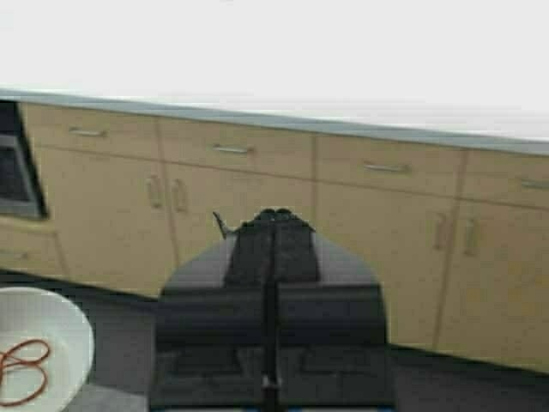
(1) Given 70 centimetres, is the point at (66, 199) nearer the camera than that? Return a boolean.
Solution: false
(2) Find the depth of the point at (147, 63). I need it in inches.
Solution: around 59.4 inches
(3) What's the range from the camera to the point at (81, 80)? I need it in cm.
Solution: around 150.2 centimetres
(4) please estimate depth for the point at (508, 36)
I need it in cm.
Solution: around 132.1 centimetres
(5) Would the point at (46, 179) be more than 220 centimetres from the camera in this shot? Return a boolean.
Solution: false
